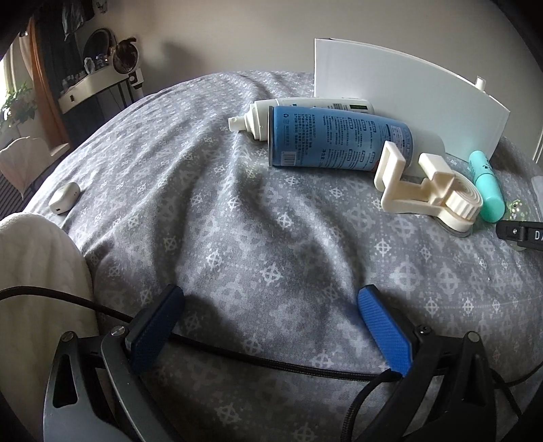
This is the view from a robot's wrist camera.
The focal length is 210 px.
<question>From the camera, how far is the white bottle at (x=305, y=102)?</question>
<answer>Estimated at 19.0 cm.</answer>
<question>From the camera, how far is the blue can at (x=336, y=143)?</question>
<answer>Estimated at 15.2 cm.</answer>
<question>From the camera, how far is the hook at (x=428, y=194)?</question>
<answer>Estimated at 13.8 cm.</answer>
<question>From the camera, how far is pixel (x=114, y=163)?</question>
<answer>Estimated at 22.7 cm.</answer>
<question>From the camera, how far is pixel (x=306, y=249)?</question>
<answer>Estimated at 13.4 cm.</answer>
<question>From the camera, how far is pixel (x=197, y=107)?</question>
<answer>Estimated at 31.2 cm.</answer>
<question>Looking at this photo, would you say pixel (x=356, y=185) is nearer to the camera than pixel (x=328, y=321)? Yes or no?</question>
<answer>no</answer>
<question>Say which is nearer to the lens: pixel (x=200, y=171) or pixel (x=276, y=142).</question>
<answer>Pixel (x=276, y=142) sits closer.</answer>
